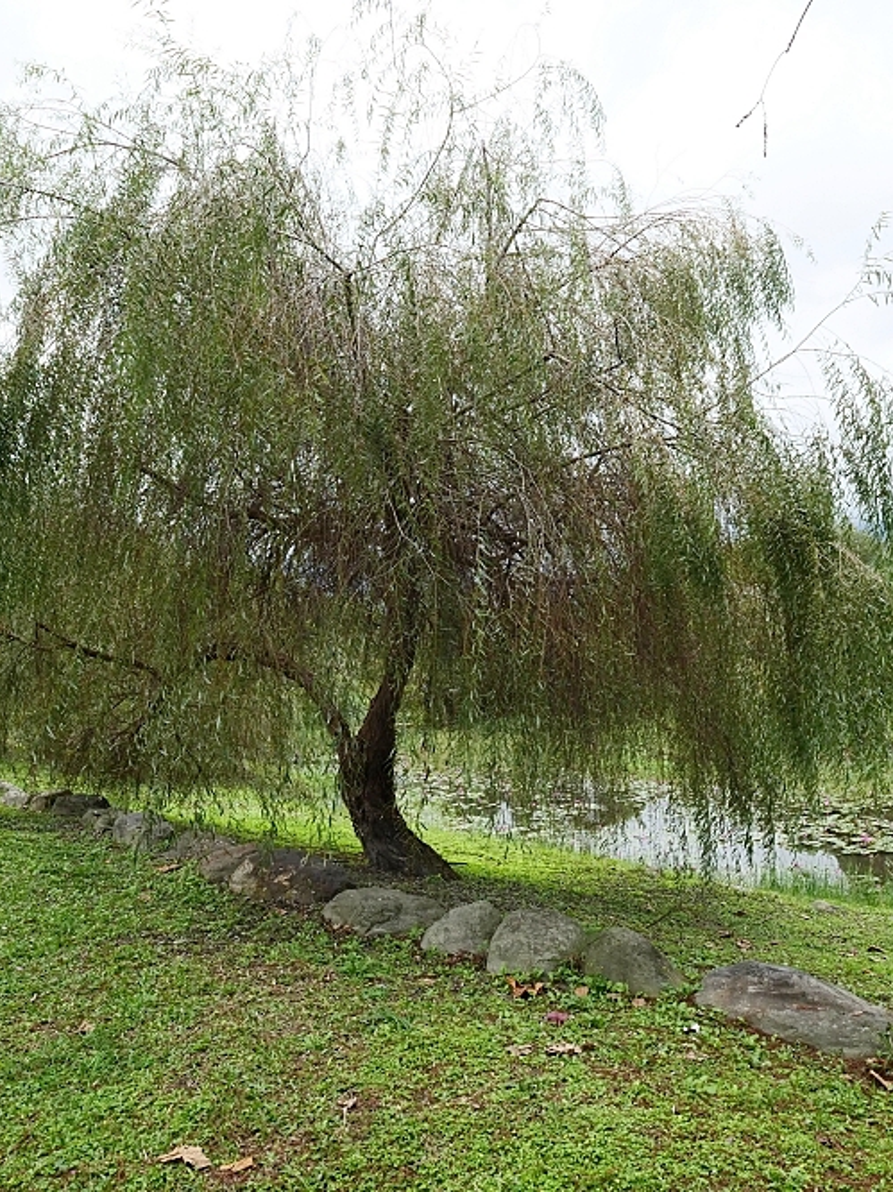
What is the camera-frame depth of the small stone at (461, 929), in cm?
479.7
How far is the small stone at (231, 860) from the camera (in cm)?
613.7
